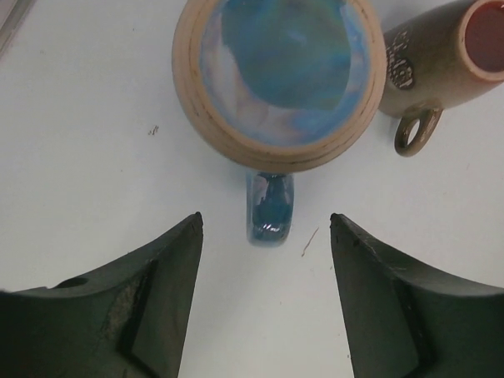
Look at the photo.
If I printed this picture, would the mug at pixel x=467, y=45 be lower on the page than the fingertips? No.
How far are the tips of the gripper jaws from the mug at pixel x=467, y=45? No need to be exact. 131mm.
